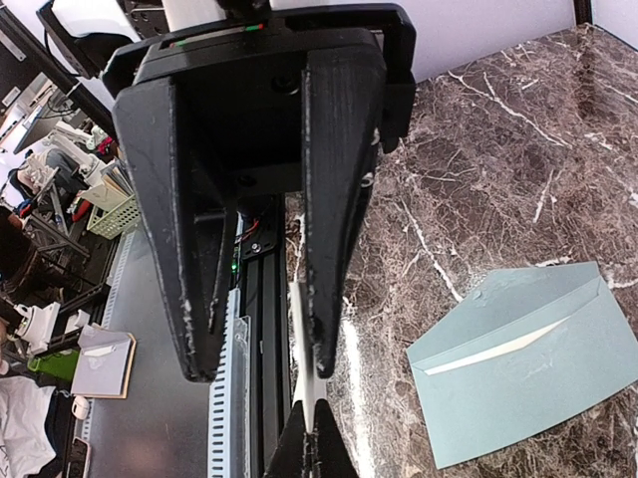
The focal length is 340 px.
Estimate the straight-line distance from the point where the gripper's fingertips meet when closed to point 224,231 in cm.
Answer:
6.8

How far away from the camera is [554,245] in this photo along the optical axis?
0.981ft

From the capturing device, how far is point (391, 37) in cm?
9.3

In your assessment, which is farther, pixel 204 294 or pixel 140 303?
pixel 140 303

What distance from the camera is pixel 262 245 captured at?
0.513m

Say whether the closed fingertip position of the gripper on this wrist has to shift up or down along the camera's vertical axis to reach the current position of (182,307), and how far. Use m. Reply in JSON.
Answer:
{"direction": "up", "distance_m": 0.036}

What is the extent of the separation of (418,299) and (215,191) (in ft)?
0.965

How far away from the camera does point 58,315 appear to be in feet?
2.568

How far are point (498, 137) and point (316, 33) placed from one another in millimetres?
427

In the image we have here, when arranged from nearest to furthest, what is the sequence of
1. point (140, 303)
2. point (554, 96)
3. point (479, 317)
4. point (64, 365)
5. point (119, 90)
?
point (119, 90)
point (479, 317)
point (554, 96)
point (140, 303)
point (64, 365)

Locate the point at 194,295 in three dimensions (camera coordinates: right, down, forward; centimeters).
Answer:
(-2.8, 1.4, 8.1)

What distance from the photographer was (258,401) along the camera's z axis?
1.230 feet

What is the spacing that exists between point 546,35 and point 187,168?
73.5 centimetres

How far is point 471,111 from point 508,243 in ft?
0.803

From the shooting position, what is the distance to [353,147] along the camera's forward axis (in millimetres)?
75

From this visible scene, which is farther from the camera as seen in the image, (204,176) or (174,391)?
(174,391)

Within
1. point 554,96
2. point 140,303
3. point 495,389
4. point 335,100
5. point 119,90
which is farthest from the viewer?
point 140,303

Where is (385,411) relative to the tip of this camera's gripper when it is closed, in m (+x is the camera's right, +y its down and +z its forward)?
(0.074, 0.118, 0.210)

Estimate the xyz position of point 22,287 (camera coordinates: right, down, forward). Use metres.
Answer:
(-2.219, 0.366, 1.978)

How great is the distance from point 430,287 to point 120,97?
34.3 centimetres

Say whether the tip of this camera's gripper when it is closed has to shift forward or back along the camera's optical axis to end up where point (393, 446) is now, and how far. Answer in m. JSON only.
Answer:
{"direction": "forward", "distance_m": 0.185}

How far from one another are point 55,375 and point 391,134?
8.164 feet

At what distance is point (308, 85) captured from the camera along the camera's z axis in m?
0.077

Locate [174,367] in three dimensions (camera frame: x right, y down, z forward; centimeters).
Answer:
(-20.8, 19.7, 47.5)

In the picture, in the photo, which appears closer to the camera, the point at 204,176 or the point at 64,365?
the point at 204,176

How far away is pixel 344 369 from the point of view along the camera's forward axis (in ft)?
1.147

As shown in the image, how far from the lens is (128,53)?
92 mm
